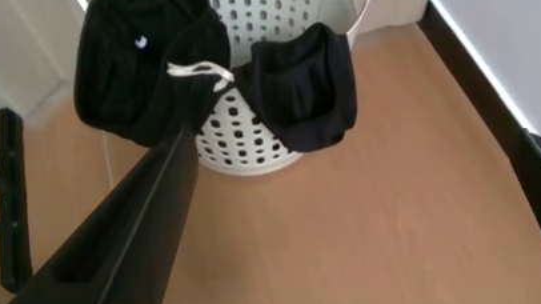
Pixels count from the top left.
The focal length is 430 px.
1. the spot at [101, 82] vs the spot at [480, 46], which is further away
The spot at [480, 46]
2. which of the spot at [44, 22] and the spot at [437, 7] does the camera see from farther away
The spot at [437, 7]
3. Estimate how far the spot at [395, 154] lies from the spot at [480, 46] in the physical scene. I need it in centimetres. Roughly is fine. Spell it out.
Thirty-two centimetres
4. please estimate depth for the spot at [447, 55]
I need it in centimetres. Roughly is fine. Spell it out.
One hundred seven centimetres
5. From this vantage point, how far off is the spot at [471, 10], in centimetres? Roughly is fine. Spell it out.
Ninety-four centimetres
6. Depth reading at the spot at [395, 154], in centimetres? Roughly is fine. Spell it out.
Ninety-four centimetres
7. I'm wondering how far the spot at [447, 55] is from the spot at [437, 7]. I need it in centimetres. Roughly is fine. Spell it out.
Twelve centimetres
